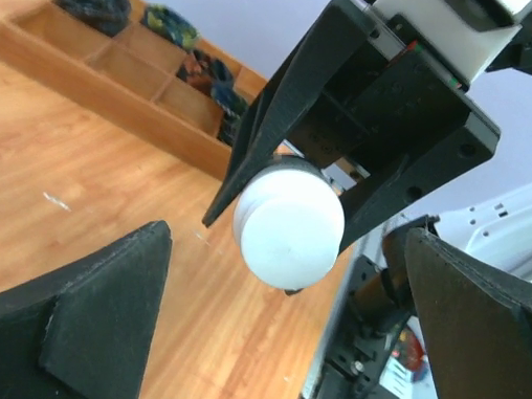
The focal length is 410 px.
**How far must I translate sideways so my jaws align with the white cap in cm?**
right by 0.1 cm

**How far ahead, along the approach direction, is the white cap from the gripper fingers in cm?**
0.9 cm

